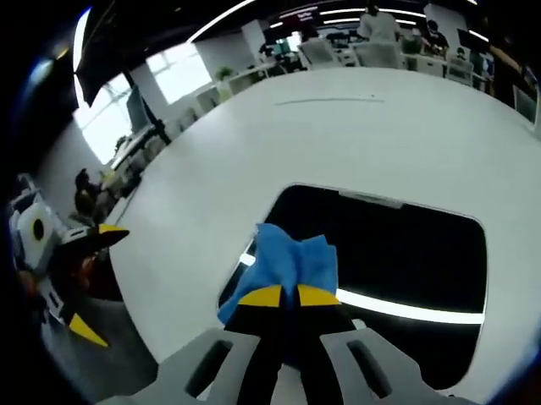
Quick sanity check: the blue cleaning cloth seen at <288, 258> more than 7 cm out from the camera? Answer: Yes
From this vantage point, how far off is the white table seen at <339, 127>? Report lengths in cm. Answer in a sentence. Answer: It's roughly 26.6 cm from the lens.
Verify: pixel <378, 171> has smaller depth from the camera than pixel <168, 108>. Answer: Yes
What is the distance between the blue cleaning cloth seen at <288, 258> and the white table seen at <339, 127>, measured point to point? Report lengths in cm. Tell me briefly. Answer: Roughly 24.6 cm in a straight line.
